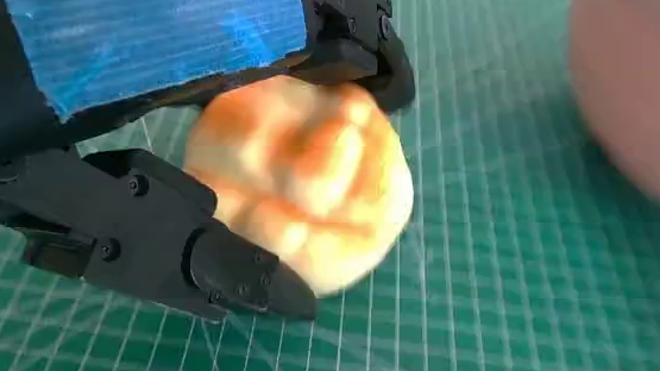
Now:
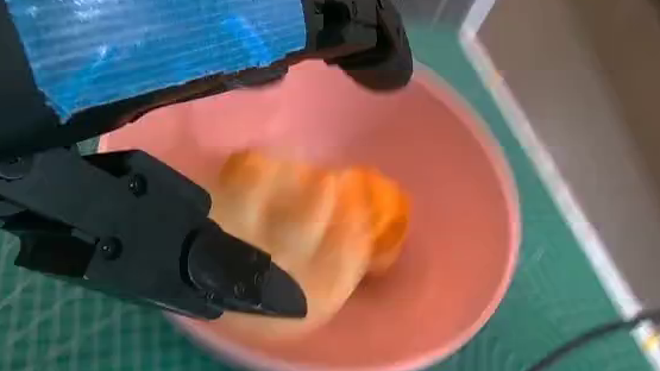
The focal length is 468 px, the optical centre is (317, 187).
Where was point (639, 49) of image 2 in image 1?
out of view
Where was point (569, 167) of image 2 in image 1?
out of view
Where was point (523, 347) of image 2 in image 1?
out of view
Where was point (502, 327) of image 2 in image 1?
out of view
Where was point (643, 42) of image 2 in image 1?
out of view
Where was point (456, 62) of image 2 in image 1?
out of view
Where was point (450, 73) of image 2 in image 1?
out of view
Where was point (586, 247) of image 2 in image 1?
out of view
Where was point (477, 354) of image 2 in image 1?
out of view
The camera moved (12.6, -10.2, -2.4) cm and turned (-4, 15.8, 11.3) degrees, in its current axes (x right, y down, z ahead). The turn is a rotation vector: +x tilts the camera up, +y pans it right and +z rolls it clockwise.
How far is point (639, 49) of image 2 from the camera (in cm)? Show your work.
Same point in image 1: out of view, so can't triangulate
Estimated depth ≈ 212.2 cm
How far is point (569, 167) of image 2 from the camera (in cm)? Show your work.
Same point in image 1: out of view, so can't triangulate
Estimated depth ≈ 154.8 cm
